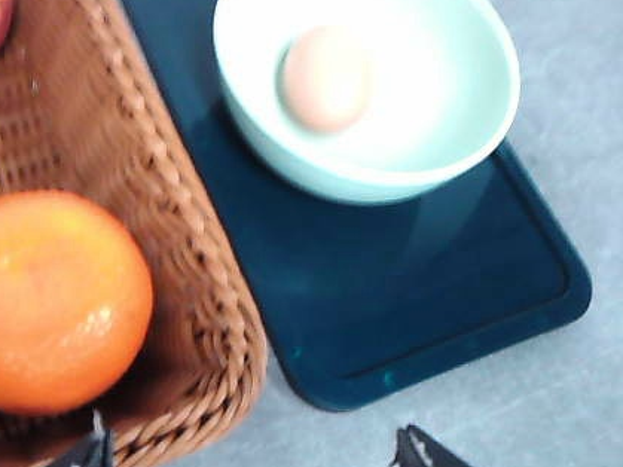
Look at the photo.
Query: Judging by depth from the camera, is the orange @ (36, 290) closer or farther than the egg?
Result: Closer
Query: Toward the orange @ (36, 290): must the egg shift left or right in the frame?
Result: Left
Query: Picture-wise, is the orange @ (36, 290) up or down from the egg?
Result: Down
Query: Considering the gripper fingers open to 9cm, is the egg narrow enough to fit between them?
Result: Yep
